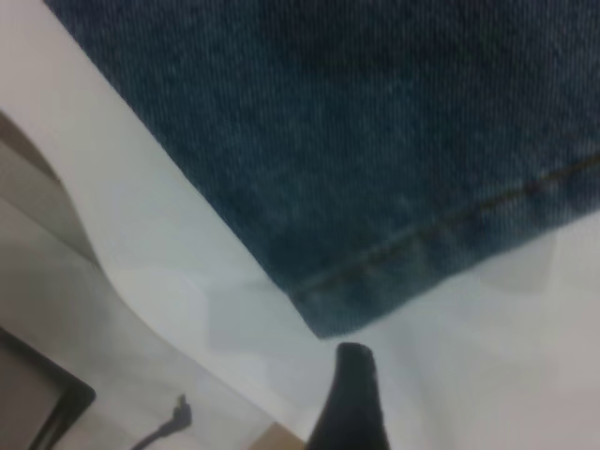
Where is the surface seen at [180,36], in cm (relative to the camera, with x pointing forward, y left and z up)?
(16.2, 3.2, 5.5)

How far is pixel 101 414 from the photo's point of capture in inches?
18.33

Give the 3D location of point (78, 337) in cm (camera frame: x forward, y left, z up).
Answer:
(43.9, 16.5, -8.2)

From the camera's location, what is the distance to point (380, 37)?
0.161m

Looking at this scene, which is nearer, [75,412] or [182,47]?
[182,47]

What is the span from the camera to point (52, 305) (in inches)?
16.85

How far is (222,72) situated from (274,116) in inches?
0.76

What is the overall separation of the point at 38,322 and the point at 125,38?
332 mm

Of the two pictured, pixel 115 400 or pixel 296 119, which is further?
pixel 115 400

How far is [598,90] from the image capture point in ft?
0.548

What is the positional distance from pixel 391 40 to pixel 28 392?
41.8cm

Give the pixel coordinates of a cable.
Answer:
[160,427]

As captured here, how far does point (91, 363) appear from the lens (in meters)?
0.448

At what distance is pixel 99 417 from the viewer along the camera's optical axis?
1.531 feet

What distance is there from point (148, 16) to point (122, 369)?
34.7cm

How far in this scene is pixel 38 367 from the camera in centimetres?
45.0

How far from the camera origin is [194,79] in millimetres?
166
